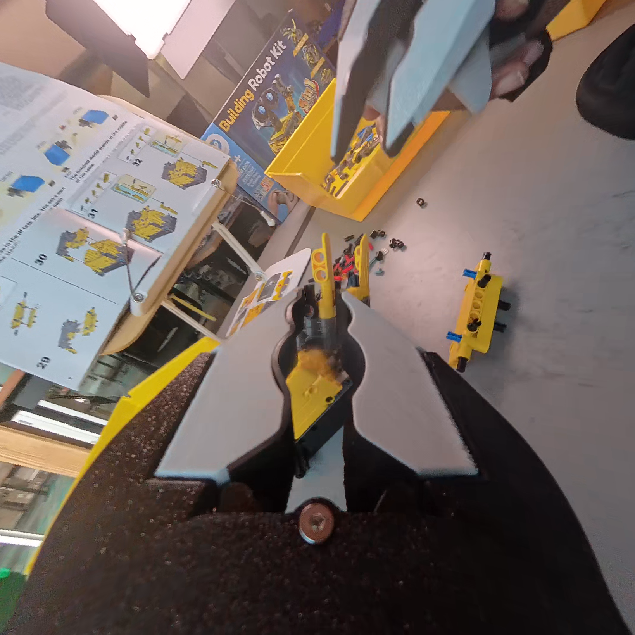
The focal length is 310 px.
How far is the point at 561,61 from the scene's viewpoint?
0.954ft

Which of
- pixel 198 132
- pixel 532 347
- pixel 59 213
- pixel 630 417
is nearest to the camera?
pixel 630 417

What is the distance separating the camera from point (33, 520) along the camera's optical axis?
3875 millimetres

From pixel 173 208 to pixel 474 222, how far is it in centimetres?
36.1

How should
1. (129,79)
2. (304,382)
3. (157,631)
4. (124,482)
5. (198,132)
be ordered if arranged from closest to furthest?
1. (157,631)
2. (124,482)
3. (304,382)
4. (129,79)
5. (198,132)

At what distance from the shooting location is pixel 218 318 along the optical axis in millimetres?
2996

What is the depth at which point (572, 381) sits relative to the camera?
152mm

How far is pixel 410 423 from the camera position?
0.07 meters

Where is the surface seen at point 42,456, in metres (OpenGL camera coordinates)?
(-1.739, -0.879, -1.996)

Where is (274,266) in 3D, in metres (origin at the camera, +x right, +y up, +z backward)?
(-0.081, 0.095, -0.594)

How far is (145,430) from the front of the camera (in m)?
0.07

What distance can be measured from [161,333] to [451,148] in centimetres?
241.6

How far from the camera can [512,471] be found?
0.06 metres

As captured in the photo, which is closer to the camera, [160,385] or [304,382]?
[304,382]

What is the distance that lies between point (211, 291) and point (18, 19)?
2.78m

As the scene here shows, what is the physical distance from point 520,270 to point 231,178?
16.10 inches

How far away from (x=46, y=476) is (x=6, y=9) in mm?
5063

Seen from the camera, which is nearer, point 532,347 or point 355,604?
point 355,604

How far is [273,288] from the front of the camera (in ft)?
1.68

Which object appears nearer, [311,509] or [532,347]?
[311,509]

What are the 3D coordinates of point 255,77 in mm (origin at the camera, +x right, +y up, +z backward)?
(-120, 462, -617)

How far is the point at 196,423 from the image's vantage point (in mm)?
74

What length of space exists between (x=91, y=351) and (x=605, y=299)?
17.21 inches
